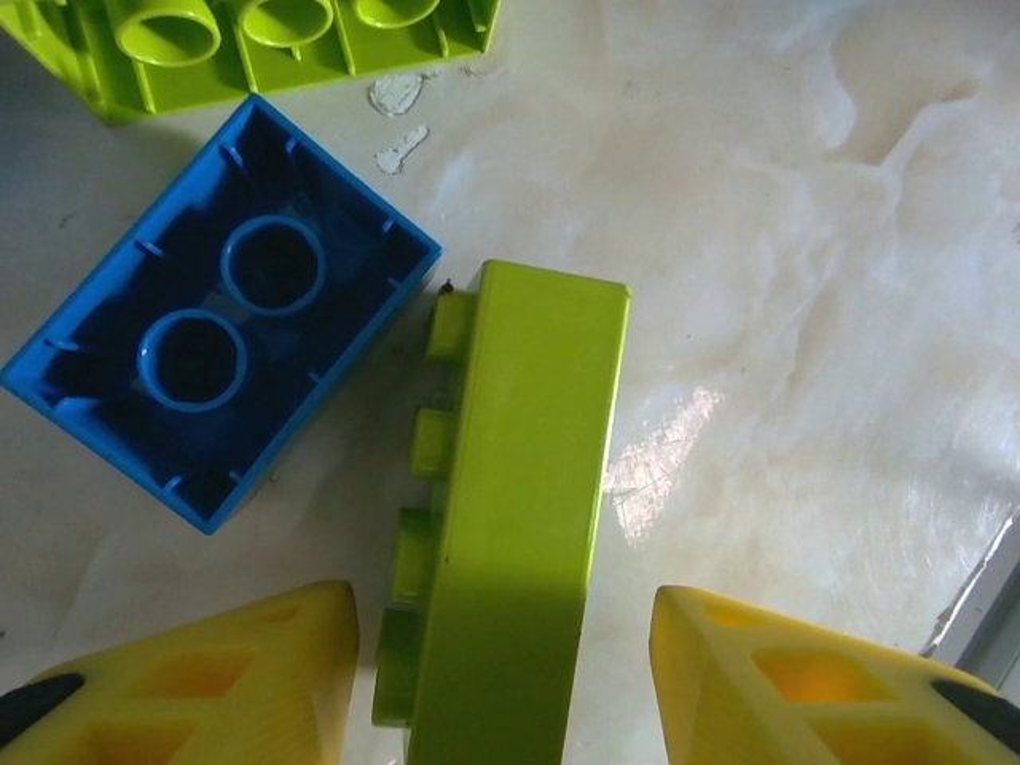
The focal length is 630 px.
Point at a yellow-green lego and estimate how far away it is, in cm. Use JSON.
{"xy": [153, 40], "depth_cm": 8.6}
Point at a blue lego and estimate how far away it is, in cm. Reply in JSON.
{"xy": [243, 295], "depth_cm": 8.6}
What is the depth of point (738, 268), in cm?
11.6
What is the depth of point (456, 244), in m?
0.11
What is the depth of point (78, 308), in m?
0.08
